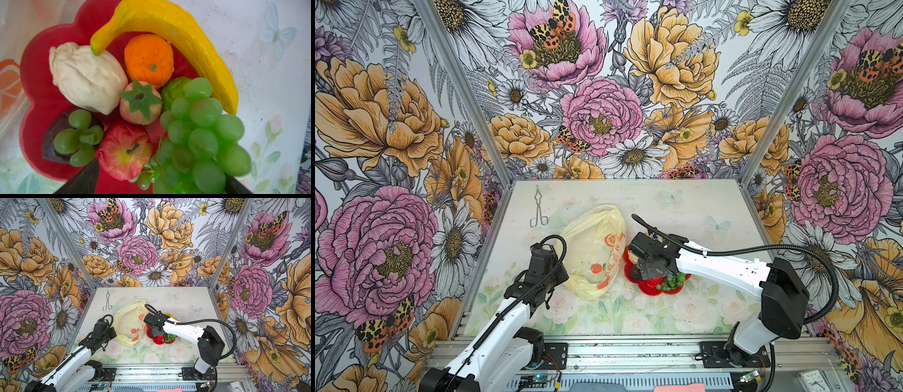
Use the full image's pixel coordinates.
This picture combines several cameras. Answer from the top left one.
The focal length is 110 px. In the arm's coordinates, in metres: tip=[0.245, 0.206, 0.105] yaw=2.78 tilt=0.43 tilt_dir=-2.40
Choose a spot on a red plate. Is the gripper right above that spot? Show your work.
Red plate: pixel (33, 70)
Where the gripper would land: (145, 148)
Gap right in the image ≈ -0.110 m
Gap up in the image ≈ 0.080 m
Image right, in the arm's axes = (cos(yaw), sin(yaw)) = (cos(2.78), sin(2.78)) = (-0.935, 0.354)
Image up, in the arm's axes = (-sin(yaw), cos(yaw)) = (-0.354, -0.935)
Move = gap right · image right + gap up · image up = -0.110 · (-0.935, 0.354) + 0.080 · (-0.354, -0.935) = (0.075, -0.114) m
Goal = tip + move = (0.245, 0.206) + (0.075, -0.114) = (0.320, 0.092) m
Length of the move = √(0.075² + (-0.114)²) = 0.136 m
Lined up (within 0.02 m)? 0.136 ≥ 0.02, so no
